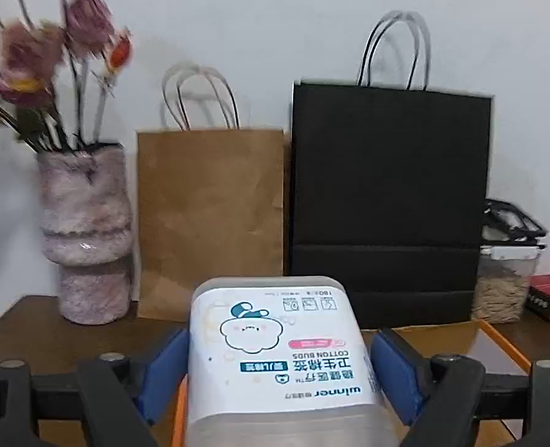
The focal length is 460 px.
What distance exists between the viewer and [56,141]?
1.756 ft

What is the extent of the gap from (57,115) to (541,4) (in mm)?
724

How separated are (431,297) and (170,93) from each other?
1.494ft

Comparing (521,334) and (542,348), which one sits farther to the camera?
(521,334)

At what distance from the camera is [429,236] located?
22.24 inches

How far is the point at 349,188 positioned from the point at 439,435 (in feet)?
1.619

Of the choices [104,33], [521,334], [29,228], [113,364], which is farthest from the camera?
[29,228]

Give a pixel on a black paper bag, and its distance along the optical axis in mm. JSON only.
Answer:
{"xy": [389, 206], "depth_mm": 557}

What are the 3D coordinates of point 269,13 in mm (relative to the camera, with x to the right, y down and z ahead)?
(-8, -292, 592)

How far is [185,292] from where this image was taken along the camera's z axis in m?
0.621

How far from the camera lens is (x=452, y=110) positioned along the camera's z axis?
1.730 feet

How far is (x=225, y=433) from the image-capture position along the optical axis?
4.32 inches

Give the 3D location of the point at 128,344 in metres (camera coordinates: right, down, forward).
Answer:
(-0.188, 0.155, 0.557)

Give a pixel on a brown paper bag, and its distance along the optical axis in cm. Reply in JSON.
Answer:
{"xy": [211, 218], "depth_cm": 60.3}

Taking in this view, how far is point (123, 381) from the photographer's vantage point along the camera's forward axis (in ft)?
0.339

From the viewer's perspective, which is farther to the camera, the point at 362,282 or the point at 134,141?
the point at 134,141

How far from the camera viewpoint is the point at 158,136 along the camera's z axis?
23.81 inches

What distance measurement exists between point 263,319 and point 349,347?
29mm

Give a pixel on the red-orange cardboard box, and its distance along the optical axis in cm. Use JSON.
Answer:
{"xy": [499, 341], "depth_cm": 44.2}

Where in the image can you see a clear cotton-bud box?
(278, 359)

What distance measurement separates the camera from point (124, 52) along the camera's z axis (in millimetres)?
405
